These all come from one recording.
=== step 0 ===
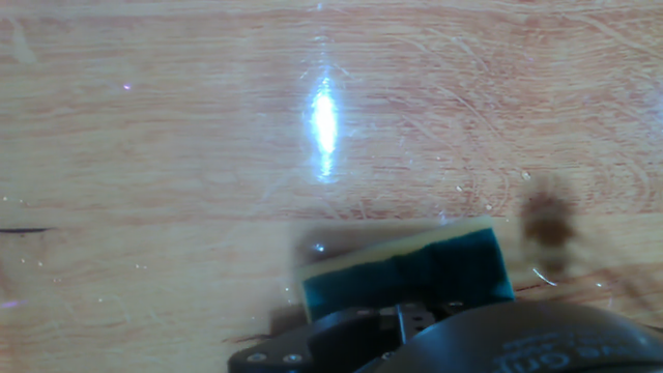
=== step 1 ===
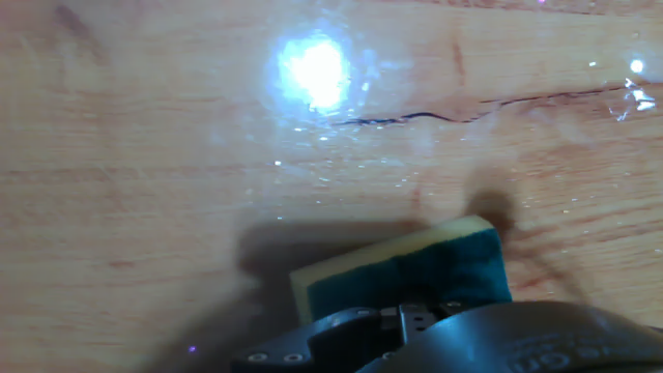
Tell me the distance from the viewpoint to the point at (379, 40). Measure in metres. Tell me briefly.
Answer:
Maybe 0.23m.
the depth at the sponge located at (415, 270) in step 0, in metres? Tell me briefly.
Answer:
0.21m, roughly.
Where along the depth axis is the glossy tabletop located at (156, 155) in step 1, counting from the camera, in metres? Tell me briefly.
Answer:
The depth is 0.22m.
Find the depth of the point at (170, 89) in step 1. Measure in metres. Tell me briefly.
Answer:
About 0.22m from the camera.
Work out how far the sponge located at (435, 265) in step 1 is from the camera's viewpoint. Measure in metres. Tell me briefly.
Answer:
Its depth is about 0.20m.
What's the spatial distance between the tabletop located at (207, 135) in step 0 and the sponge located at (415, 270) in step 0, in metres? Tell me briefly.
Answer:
Around 0.12m, point to point.
